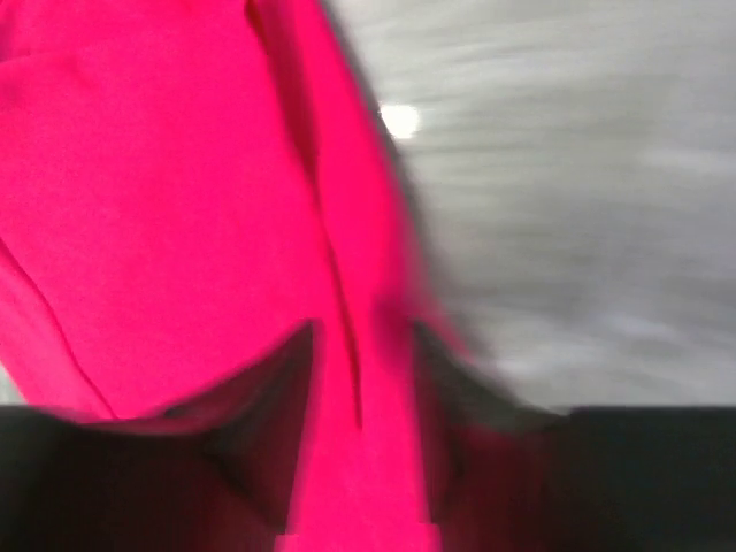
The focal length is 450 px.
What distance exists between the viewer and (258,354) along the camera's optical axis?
0.667ft

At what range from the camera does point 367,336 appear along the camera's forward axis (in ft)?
0.586

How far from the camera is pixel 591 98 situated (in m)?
0.135

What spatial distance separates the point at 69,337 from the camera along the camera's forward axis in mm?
242

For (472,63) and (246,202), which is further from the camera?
(246,202)

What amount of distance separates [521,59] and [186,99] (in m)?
0.123

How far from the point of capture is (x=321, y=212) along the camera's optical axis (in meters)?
0.168

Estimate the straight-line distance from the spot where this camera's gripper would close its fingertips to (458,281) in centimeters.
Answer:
4.2

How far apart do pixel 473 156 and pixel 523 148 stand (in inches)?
0.64

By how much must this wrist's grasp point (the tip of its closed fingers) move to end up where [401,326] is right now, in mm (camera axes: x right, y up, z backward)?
(15, -1, -24)

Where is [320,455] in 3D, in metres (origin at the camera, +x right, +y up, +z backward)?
(-0.026, -0.085, -0.210)

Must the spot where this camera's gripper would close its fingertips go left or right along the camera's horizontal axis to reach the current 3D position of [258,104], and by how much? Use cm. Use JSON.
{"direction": "left", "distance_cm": 3.8}

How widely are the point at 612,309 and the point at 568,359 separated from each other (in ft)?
0.078

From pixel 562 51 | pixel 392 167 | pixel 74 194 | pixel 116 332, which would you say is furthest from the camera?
pixel 116 332

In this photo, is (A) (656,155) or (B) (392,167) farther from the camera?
(B) (392,167)

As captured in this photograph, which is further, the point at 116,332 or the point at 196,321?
the point at 116,332

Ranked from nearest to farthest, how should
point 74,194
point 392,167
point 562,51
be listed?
point 562,51, point 392,167, point 74,194

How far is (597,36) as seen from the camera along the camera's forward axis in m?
0.130

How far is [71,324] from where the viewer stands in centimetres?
23.8

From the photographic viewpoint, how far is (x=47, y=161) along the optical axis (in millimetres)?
206

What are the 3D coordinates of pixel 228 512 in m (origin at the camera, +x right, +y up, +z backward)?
(-0.022, -0.035, -0.066)

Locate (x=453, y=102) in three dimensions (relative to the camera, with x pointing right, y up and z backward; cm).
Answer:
(2.5, 5.6, -14.7)

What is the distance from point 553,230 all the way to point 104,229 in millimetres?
193

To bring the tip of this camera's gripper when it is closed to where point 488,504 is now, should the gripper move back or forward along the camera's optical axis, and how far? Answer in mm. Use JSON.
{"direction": "back", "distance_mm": 95}

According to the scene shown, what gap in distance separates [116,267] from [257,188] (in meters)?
0.090

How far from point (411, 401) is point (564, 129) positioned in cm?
11.5

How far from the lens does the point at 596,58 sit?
131mm
